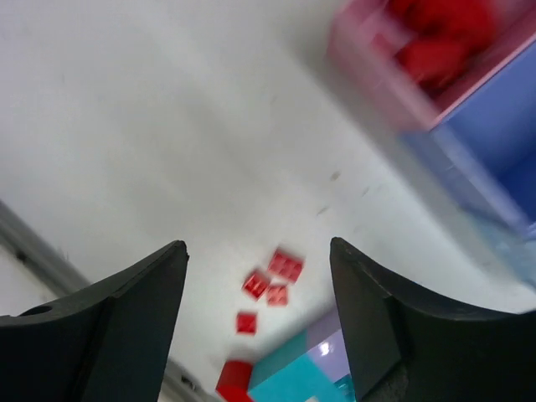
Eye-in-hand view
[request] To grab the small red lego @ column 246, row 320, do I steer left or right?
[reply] left
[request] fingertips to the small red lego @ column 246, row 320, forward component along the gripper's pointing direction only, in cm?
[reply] 1.8 centimeters
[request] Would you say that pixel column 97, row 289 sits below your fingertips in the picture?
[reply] yes
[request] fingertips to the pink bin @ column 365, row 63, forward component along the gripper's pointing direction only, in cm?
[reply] 8.5 centimeters
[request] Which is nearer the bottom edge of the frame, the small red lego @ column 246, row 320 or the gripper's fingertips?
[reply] the small red lego @ column 246, row 320
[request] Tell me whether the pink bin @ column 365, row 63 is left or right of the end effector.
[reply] right
